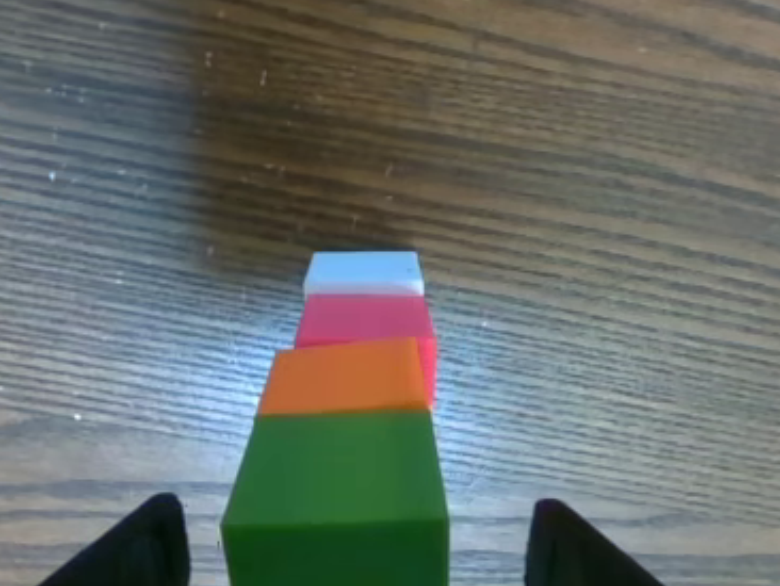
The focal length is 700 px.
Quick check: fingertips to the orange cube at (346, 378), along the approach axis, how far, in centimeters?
2.0 centimeters along the approach axis.

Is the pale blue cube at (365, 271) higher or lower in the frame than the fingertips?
The pale blue cube at (365, 271) is higher in the frame.

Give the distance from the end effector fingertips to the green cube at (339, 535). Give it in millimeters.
21 millimeters in a straight line.

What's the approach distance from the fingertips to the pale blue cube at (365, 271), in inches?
2.8 inches along the approach axis.

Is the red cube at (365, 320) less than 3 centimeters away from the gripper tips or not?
No

